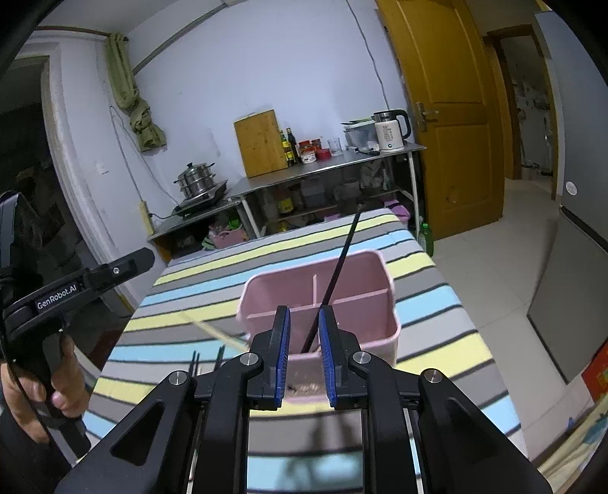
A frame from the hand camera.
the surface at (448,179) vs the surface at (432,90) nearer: The surface at (432,90).
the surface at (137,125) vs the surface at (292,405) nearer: The surface at (292,405).
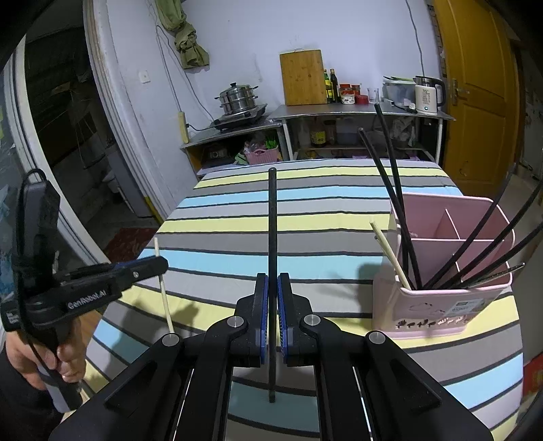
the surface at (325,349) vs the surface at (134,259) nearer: The surface at (325,349).
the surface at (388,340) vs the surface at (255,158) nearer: The surface at (388,340).
